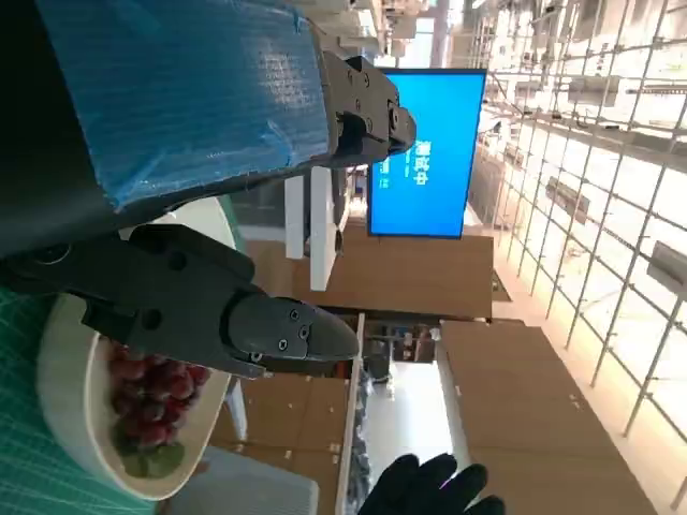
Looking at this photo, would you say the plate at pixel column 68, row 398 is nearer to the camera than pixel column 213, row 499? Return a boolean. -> true
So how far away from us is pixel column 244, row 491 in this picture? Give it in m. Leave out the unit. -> 0.974
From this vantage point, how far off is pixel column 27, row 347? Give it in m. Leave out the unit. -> 0.243
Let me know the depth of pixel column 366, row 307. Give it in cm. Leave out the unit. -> 373.9
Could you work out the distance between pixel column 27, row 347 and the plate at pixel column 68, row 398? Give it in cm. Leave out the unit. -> 4.1
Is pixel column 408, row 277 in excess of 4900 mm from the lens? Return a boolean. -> false
